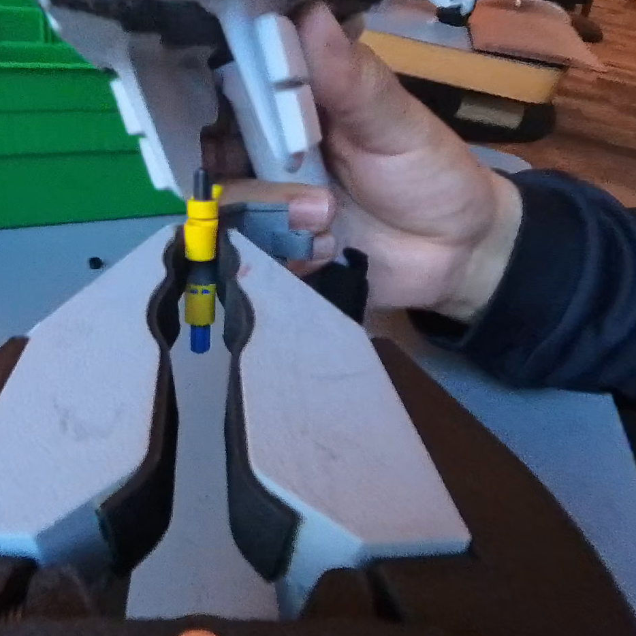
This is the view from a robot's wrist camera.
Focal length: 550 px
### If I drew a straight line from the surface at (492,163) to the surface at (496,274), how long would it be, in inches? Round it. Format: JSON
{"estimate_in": 13}

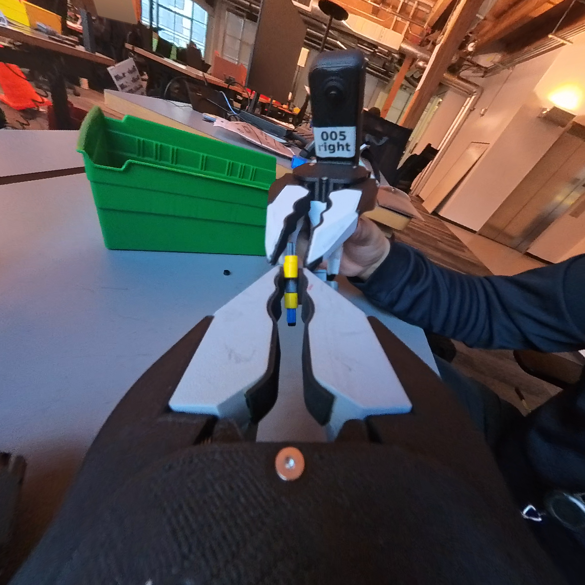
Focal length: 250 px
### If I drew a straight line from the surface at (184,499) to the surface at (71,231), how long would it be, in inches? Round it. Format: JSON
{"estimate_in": 14}

